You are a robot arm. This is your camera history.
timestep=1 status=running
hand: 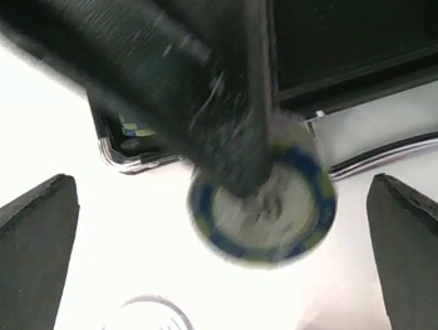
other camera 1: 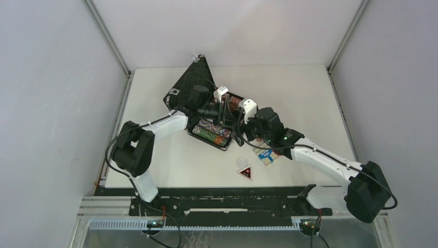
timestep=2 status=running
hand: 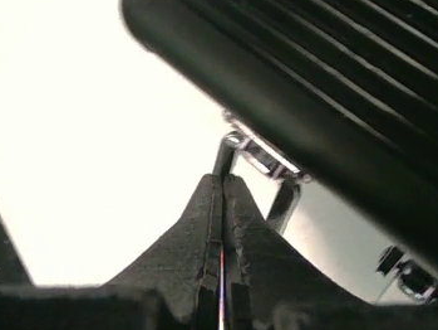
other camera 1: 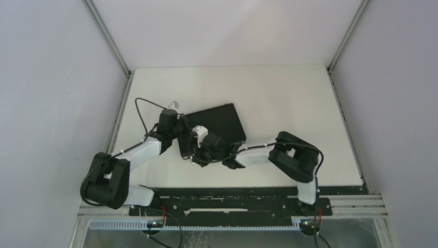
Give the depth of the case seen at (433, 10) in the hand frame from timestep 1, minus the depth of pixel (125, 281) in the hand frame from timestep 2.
8.3 in

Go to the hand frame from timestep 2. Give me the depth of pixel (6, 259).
9.2 in

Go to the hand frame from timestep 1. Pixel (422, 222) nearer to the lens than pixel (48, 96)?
yes

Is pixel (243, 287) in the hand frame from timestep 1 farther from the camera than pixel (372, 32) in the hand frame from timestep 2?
yes

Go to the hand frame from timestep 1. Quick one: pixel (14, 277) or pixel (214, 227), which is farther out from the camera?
pixel (214, 227)

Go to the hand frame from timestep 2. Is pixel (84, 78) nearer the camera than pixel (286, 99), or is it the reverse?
pixel (286, 99)

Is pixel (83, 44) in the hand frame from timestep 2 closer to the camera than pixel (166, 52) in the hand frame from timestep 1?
no

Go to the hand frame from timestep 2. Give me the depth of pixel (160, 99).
7.7 in

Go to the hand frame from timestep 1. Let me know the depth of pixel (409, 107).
11.8 in

